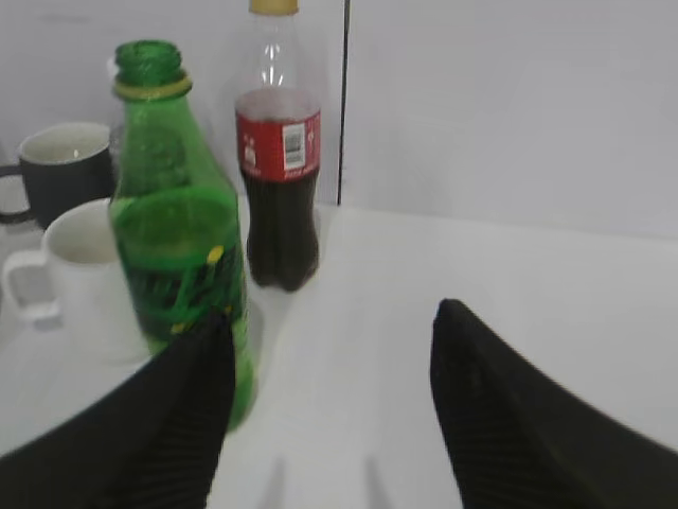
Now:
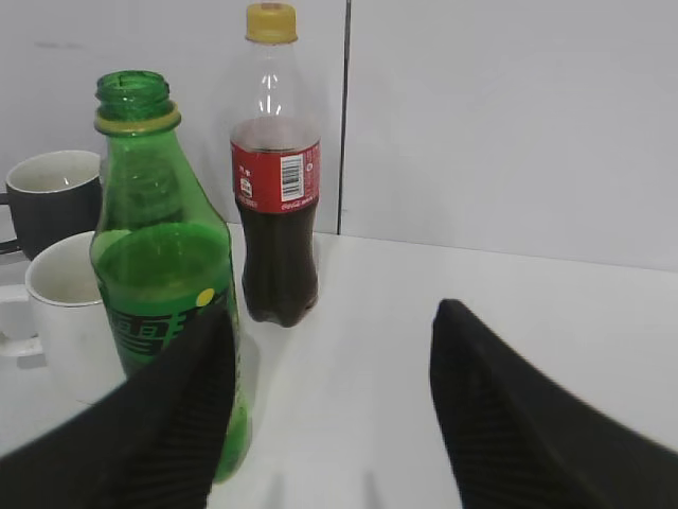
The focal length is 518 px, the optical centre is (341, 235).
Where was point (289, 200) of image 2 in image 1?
[291, 169]
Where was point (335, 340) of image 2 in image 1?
[336, 303]
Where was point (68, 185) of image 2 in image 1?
[78, 156]
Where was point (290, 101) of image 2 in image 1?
[292, 72]
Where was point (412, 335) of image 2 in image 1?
[409, 298]
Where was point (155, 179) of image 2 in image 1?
[167, 144]
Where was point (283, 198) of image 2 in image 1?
[285, 167]
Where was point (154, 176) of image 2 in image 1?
[167, 141]
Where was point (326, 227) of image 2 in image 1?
[327, 196]
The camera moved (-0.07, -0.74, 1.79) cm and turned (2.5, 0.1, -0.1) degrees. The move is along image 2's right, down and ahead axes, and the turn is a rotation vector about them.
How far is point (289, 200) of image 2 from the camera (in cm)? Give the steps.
Same point in image 1: (291, 169)
Lens distortion: small
Without the rotation = (291, 169) rotated by (-2.5, -0.1, 0.1) degrees = (290, 192)
Disparity in y = 192 - 200 = -8 px, too small to triangulate
Estimated depth ~ 37.6 cm
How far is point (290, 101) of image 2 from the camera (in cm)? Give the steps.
Same point in image 1: (292, 72)
Lens distortion: small
Without the rotation = (292, 72) rotated by (-2.5, -0.1, 0.1) degrees = (292, 96)
Disparity in y = 96 - 101 = -5 px, too small to triangulate
Estimated depth ~ 36.9 cm
